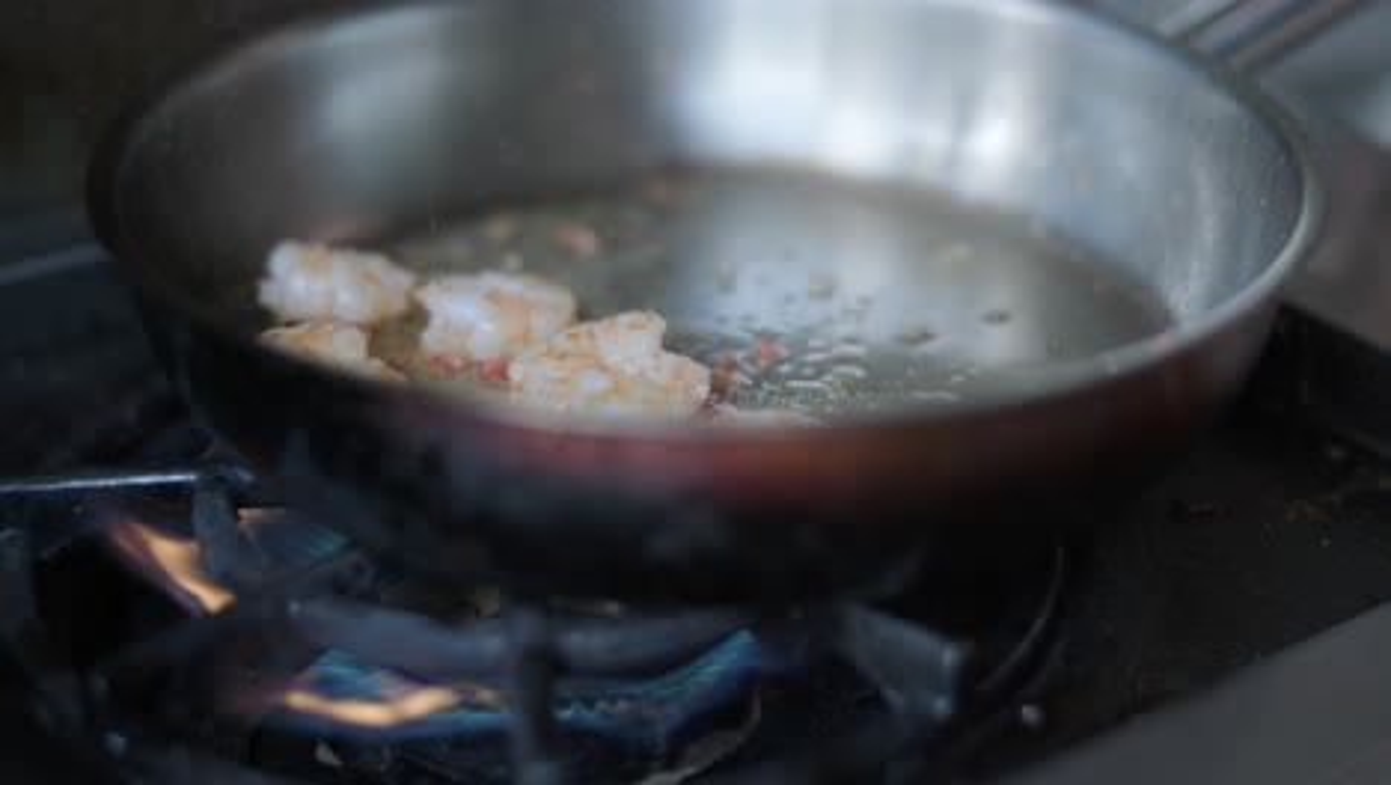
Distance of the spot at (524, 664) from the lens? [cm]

43.4 centimeters

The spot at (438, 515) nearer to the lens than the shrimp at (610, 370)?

yep

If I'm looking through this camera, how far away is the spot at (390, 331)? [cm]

56.7 centimeters

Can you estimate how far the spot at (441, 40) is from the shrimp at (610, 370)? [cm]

12.5 centimeters

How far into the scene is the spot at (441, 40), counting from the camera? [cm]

60.1 centimeters

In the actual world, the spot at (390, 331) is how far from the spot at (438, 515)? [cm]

15.5 centimeters

